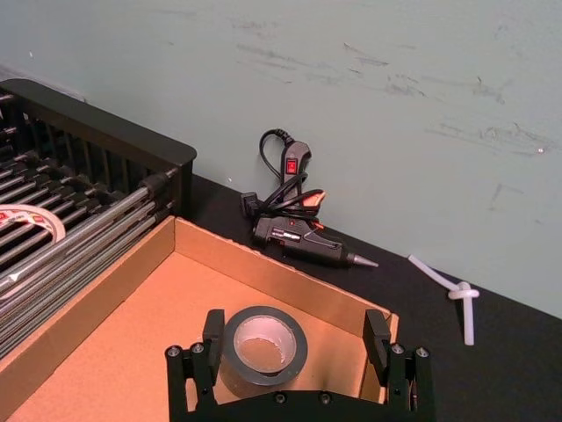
Looking at this photo, what's the depth of the silver tape at 262,345, in m? Leave out the unit.
0.259
Pixel 215,281 is less than 0.2 metres from camera, true? Answer yes or no.
no
Pixel 507,331 is how far from the silver tape at 262,345, in m? Leave out the unit.
0.229
How far are pixel 215,281 and pixel 358,243 from each other, in m? Leave out the unit.
0.162
Tell me the distance from the camera to pixel 358,243. Measure in m. Leave out the unit.
0.375
Measure pixel 366,166 to pixel 277,295, straight line. Measure in m. Leave out the unit.
0.146
the depth at pixel 86,174, in m? Leave out the unit.
0.345
